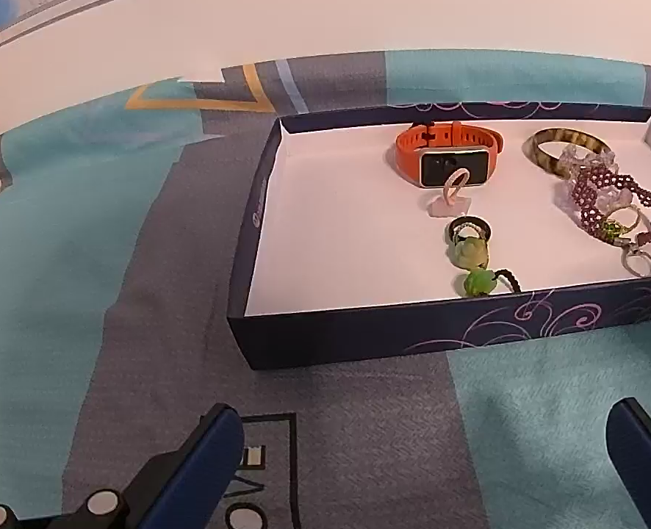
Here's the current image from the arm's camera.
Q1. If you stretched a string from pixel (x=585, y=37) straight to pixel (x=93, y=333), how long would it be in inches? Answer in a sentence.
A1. The actual distance between pixel (x=585, y=37) and pixel (x=93, y=333) is close to 17.7 inches.

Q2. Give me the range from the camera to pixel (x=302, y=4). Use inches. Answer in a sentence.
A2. Measured from the camera, pixel (x=302, y=4) is 13.5 inches away.

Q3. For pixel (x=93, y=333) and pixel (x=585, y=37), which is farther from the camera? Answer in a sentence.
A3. Depth comparison of pixel (x=93, y=333) and pixel (x=585, y=37): the farther is pixel (x=585, y=37).

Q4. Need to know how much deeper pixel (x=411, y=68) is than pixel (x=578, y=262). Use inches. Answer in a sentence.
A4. Relative to the camera, pixel (x=411, y=68) is deeper than pixel (x=578, y=262) by 5.9 inches.

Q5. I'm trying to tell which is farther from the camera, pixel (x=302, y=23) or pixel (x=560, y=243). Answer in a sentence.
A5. Comparing pixel (x=302, y=23) with pixel (x=560, y=243), the object at greater depth is pixel (x=302, y=23).

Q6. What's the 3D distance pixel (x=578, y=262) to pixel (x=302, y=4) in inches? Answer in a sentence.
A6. The vector from pixel (x=578, y=262) to pixel (x=302, y=4) has a length of 11.9 inches.

